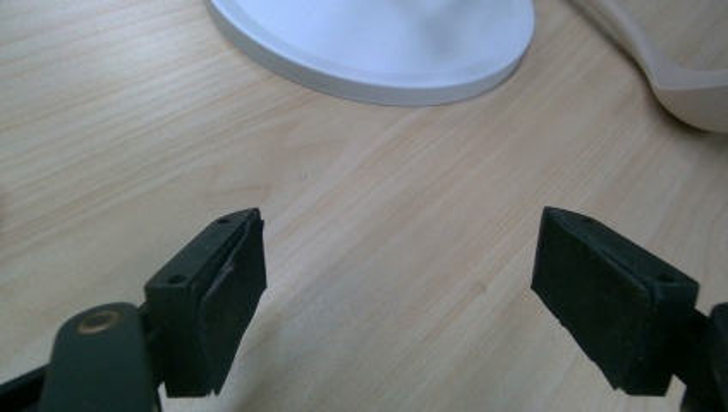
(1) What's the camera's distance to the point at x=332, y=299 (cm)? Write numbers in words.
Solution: Fourteen centimetres
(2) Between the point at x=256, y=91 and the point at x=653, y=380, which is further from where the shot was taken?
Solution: The point at x=256, y=91
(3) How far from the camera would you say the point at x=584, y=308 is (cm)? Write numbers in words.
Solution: Eight centimetres
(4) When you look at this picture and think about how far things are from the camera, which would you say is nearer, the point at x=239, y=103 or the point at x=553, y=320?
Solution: The point at x=553, y=320
